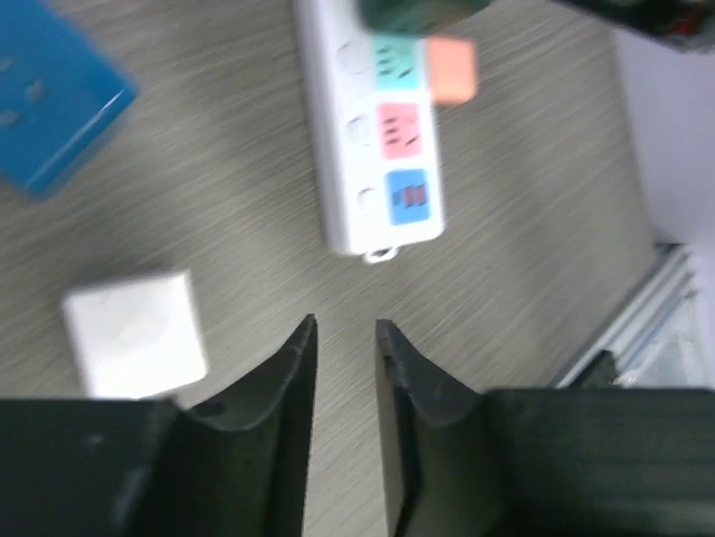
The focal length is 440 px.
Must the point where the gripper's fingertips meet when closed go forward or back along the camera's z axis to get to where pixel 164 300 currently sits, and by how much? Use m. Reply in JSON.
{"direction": "forward", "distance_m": 0.062}

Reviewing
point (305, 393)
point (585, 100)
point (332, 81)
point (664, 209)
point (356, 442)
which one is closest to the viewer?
point (305, 393)

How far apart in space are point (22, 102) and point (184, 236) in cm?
10.1

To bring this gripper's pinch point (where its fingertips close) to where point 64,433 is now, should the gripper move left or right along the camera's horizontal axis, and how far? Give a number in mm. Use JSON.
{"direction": "left", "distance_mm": 18}

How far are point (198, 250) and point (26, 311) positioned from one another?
0.085m

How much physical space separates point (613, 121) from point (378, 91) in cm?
32.6

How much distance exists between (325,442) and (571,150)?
350 millimetres

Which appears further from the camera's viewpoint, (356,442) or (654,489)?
(356,442)

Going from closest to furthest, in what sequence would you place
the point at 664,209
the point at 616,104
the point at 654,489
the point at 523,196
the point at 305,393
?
the point at 654,489
the point at 305,393
the point at 523,196
the point at 616,104
the point at 664,209

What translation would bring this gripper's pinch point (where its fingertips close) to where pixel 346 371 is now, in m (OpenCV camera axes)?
(-0.005, 0.052, 0.158)

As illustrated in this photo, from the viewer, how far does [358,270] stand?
1.001ft

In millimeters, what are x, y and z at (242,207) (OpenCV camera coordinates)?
(-68, -37, 259)

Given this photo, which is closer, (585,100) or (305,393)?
(305,393)

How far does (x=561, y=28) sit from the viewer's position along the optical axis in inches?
15.80

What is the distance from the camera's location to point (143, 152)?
22.8 centimetres

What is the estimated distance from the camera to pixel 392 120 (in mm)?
273

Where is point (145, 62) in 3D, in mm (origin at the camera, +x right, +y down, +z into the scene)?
(-110, -108, 225)

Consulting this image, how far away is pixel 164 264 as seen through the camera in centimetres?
23.9

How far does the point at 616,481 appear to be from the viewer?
0.099ft

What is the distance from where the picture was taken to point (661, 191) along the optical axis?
55.8cm

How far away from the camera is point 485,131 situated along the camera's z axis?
36.0cm

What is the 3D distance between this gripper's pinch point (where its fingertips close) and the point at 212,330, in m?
0.135

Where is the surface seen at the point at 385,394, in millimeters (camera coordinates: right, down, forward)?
(7, 30, 105)

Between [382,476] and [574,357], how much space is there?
0.249m

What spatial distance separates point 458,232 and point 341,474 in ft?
0.668

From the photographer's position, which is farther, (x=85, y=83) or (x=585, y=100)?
(x=585, y=100)

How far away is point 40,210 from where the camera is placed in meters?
0.207
